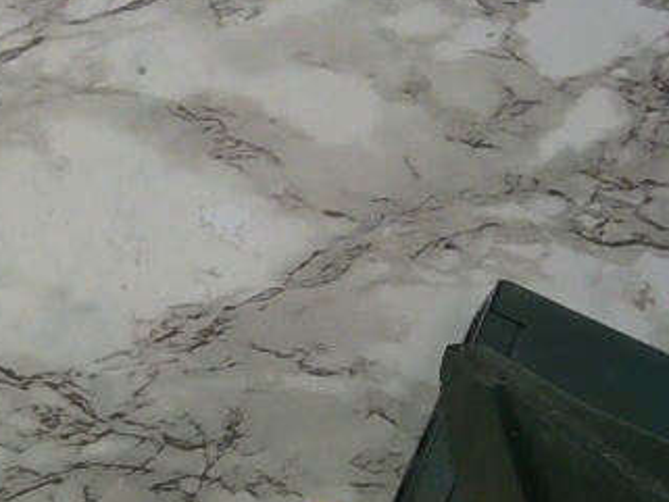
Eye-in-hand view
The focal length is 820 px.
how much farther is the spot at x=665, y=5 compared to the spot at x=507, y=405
19.6 cm.
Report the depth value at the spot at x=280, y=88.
27.4 cm.
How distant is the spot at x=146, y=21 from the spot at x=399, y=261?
12.4 cm.
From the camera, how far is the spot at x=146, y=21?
28.2 cm.
